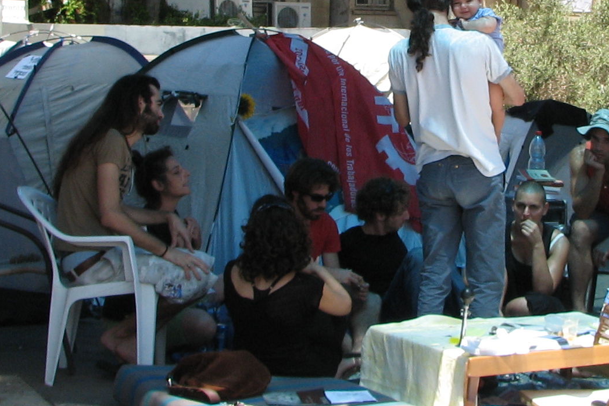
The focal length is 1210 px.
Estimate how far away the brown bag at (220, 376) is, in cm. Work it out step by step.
Edge pixels: (169, 384), (268, 370)
Actual span ≈ 36.9 cm
Span in the image = sqrt((268 - 169)^2 + (384 - 370)^2) = 100 px
Depth = focal length * actual span / span in the image = 1210 * 36.9 / 100 = 446.5 cm
